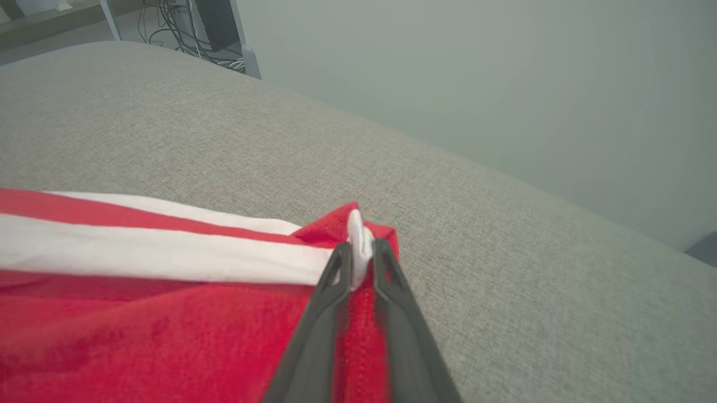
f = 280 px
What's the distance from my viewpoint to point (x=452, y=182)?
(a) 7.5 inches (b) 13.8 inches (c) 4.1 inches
(a)

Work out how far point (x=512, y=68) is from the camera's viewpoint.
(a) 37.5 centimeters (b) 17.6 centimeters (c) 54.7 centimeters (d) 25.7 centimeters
(a)

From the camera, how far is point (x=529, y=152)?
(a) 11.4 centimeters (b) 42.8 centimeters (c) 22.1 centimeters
(b)

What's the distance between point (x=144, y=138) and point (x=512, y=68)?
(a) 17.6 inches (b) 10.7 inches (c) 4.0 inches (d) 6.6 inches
(a)

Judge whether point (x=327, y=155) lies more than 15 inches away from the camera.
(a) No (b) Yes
(a)

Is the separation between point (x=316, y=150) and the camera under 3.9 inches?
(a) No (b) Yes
(a)

